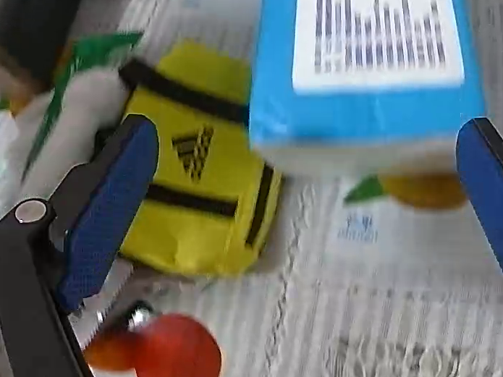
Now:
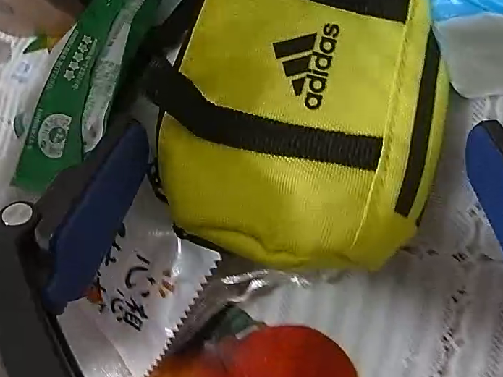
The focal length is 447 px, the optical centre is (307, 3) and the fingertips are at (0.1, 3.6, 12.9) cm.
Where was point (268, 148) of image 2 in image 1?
[166, 202]
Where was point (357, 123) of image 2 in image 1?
[221, 191]
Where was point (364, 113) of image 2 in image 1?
[226, 185]
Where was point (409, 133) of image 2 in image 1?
[252, 199]
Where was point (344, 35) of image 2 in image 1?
[217, 135]
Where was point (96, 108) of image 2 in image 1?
[58, 168]
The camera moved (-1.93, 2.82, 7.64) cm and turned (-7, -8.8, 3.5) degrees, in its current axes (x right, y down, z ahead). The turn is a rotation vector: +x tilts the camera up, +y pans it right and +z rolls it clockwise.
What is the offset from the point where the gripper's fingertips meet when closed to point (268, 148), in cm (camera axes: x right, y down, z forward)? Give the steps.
Match in image 1: (166, 202)
Lens distortion: too large to triangulate
Depth ~ 10.9 cm
Right of the camera ~ -1.0 cm
Down from the camera ~ 3.7 cm
From the fingertips = (right, down, depth) - fingertips = (-1.0, 3.7, 10.9) - (0.1, 3.6, 12.9) = (-1.1, 0.1, -2.0) cm
Would closing now pinch that exact spot? yes
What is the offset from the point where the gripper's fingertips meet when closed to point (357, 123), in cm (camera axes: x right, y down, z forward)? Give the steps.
Match in image 1: (221, 191)
Lens distortion: too large to triangulate
Depth ~ 11.6 cm
Right of the camera = (x - centre x) * depth / focal length = (357 - 307) * 11.6 / 447 = 1.3 cm
Down from the camera = (y - centre y) * depth / focal length = (123 - 3) * 11.6 / 447 = 3.1 cm
From the fingertips = (right, down, depth) - fingertips = (1.3, 3.1, 11.6) - (0.1, 3.6, 12.9) = (1.2, -0.5, -1.3) cm
Would closing now pinch that exact spot? yes
